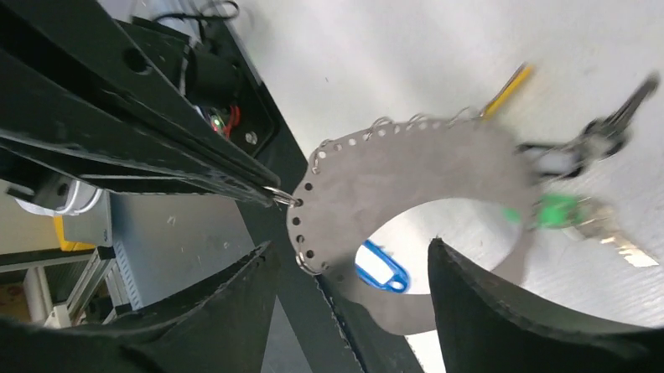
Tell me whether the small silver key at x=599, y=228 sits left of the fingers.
no
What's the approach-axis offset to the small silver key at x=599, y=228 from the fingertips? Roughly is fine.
5cm
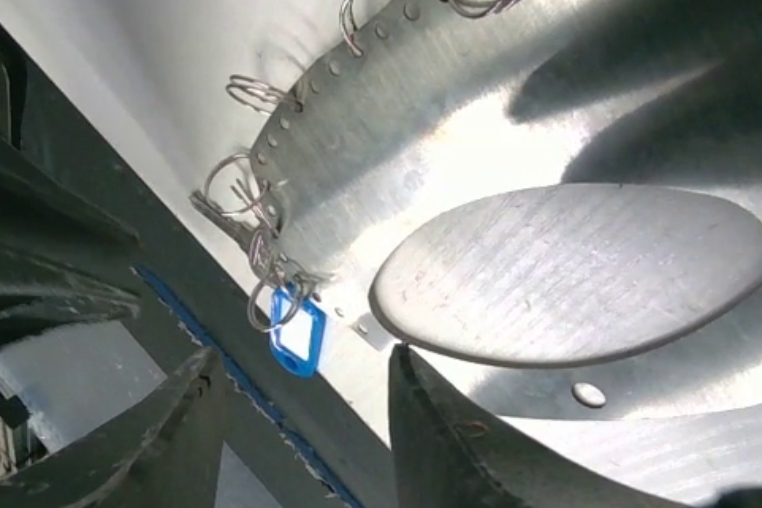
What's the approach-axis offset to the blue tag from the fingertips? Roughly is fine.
7cm
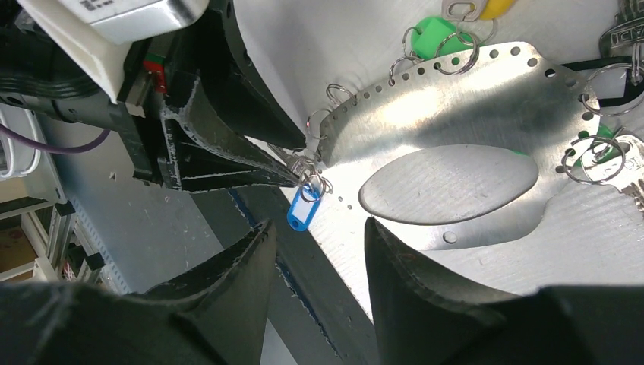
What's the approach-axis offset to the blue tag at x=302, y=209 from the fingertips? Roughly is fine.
8cm
